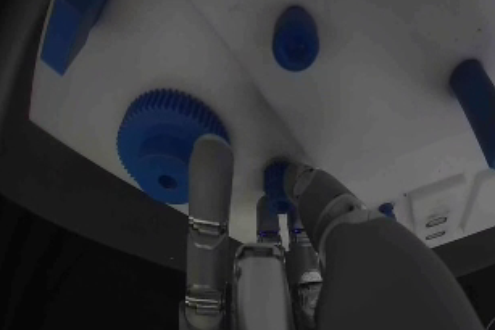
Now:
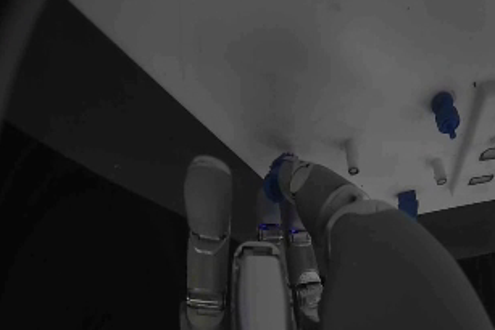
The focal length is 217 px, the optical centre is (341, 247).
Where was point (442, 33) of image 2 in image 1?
[371, 182]
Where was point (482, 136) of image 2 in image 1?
[422, 217]
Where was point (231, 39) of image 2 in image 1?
[252, 210]
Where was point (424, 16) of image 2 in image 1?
[357, 180]
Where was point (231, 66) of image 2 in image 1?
[253, 219]
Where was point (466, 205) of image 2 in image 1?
[437, 246]
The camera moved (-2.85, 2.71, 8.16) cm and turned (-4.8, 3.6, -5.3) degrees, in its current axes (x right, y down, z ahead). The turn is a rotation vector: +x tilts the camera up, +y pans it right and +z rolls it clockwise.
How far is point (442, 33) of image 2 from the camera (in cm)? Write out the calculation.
Same point in image 1: (371, 182)
Lens distortion: too large to triangulate
Estimated depth ≈ 7.3 cm
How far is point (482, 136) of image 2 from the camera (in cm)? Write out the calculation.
Same point in image 1: (422, 217)
Lens distortion: too large to triangulate
Estimated depth ≈ 12.3 cm
